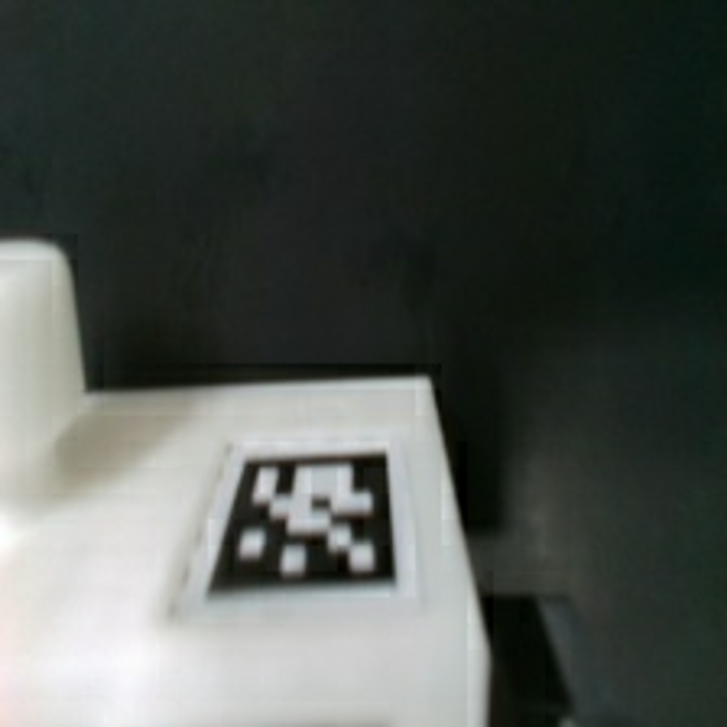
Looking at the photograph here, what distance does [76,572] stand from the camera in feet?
0.204

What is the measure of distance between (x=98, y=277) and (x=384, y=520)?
5.1cm

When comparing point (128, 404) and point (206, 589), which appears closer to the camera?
point (206, 589)

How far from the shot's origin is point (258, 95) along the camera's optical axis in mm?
76

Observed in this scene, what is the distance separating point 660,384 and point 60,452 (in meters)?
0.097

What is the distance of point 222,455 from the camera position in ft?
0.253

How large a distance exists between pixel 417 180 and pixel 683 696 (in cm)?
7.8

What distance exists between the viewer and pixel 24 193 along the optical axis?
7.9 cm

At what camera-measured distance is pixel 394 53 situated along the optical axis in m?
0.075

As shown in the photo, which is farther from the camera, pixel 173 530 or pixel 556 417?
pixel 556 417

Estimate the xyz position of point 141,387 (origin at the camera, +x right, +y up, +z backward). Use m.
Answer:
(-0.038, -0.003, -0.086)

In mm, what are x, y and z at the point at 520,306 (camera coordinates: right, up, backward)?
(25, 5, -84)

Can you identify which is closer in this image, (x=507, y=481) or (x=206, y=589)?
(x=206, y=589)

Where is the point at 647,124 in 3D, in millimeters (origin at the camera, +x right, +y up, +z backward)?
(42, 20, -78)

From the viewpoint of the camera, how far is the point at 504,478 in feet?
0.295

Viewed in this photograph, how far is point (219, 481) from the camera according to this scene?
73mm

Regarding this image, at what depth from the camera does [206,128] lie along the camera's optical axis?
0.077 metres

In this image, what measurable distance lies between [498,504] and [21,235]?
82 millimetres

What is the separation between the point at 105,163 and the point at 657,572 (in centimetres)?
10.2

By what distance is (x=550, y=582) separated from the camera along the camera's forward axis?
94 millimetres
